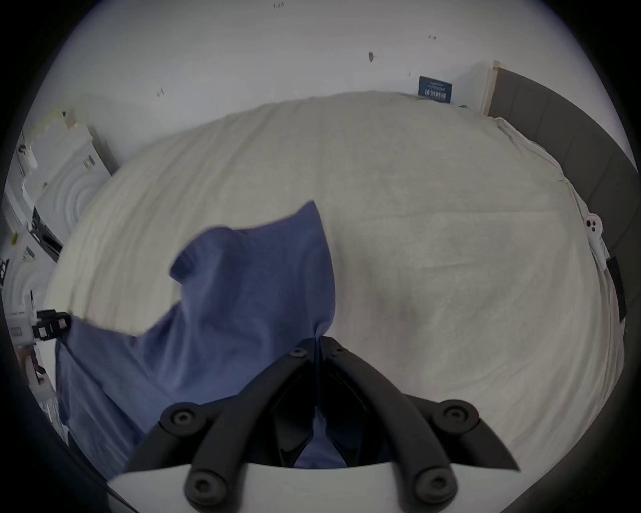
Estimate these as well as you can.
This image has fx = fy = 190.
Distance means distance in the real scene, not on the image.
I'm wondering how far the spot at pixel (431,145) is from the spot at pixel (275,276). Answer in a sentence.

The spot at pixel (275,276) and the spot at pixel (431,145) sit about 32.4 centimetres from each other.

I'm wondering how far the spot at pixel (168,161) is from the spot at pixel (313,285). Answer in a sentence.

The spot at pixel (313,285) and the spot at pixel (168,161) sit about 53.0 centimetres from each other.

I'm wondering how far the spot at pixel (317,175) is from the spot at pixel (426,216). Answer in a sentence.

The spot at pixel (426,216) and the spot at pixel (317,175) sit about 13.3 centimetres from each other.

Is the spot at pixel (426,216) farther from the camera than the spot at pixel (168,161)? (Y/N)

N.

